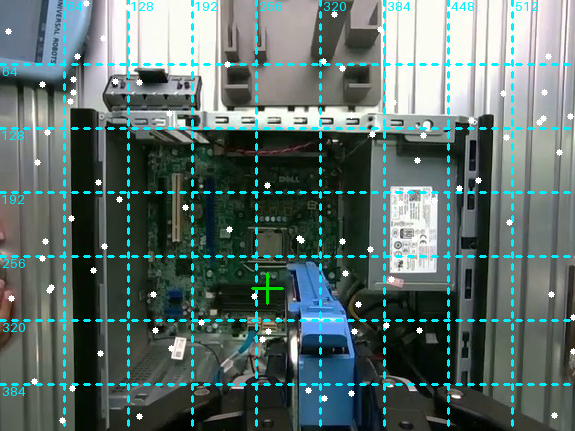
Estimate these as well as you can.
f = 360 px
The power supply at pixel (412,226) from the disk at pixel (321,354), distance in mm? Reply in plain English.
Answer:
They're about 213 millimetres apart.
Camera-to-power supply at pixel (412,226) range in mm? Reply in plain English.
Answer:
320 millimetres or so.
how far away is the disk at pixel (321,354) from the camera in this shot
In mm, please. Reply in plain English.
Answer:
It's roughly 137 millimetres from the lens.
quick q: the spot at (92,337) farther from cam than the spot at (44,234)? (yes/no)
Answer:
no
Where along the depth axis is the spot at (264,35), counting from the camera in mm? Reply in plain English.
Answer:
The depth is 444 millimetres.
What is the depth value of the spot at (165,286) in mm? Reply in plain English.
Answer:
About 461 millimetres from the camera.
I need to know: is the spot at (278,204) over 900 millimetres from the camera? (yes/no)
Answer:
no
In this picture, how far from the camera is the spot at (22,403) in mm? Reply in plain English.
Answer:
483 millimetres.
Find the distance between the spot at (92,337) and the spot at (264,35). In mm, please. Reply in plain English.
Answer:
Somewhere around 381 millimetres.
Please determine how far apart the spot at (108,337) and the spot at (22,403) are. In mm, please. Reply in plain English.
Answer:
They're about 292 millimetres apart.
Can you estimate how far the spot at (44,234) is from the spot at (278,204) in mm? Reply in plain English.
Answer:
Looks like 317 millimetres.
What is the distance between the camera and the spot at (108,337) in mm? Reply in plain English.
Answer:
The depth is 324 millimetres.
